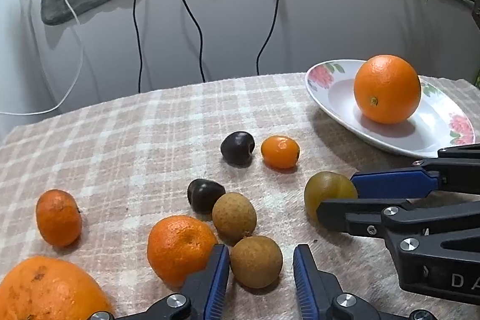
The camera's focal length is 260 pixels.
1. For the small mandarin to end up at the brown longan, does it shift right or left? Format: JSON
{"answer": "right"}
2. Along the horizontal axis of the image, is the olive-green plum left or right of the flowered white plate at (430,133)? Format: JSON
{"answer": "left"}
3. In the wrist camera image, does the large orange at (387,88) need to be moved right or left to be at the kumquat? Format: JSON
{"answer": "left"}
